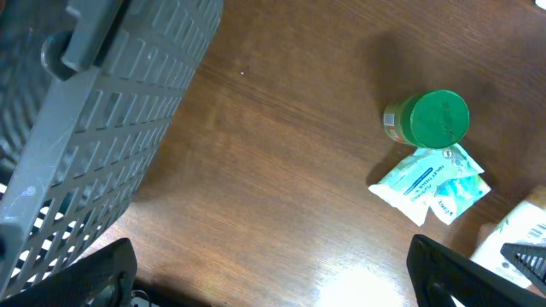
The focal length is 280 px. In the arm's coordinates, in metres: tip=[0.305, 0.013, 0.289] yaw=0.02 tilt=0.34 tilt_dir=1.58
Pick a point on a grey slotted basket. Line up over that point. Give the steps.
Grey slotted basket: at (108, 107)
Spot straight below the gripper: (273, 154)
Offset right in the image ≈ -0.108 m
Offset up in the image ≈ 0.053 m
Image right, in the arm's axes = (cos(yaw), sin(yaw)) = (cos(0.02), sin(0.02)) = (1.000, 0.020)
Image up, in the arm's axes = (-sin(yaw), cos(yaw)) = (-0.020, 1.000)
Move = offset right × image right + offset up × image up = -0.108 × (1.000, 0.020) + 0.053 × (-0.020, 1.000) = (-0.109, 0.051) m
Goal = tip + move = (0.305, 0.013) + (-0.109, 0.051) = (0.196, 0.064) m
Length of the move = √((-0.109)² + 0.051²) = 0.120 m
Lined up before the move (within 0.02 m)? 0.120 ≥ 0.02, so no
